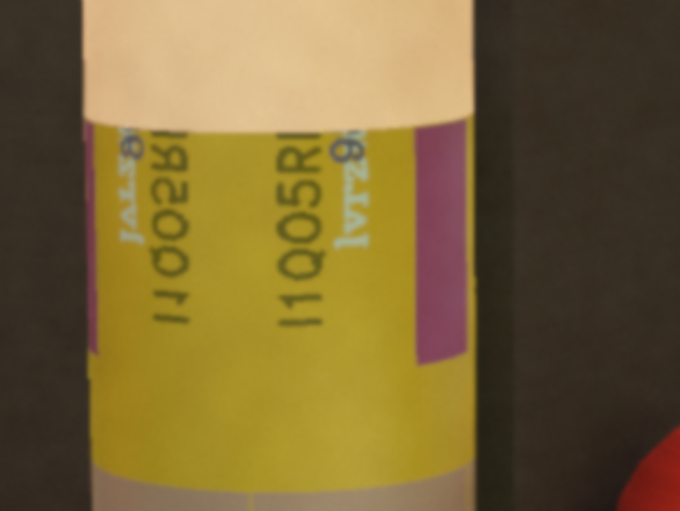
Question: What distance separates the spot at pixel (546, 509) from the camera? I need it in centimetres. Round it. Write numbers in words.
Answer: Eighty-five centimetres.

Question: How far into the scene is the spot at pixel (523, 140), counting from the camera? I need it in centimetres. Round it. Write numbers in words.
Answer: Eighty-three centimetres.

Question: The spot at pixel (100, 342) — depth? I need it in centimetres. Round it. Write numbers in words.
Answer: Seventy-nine centimetres.

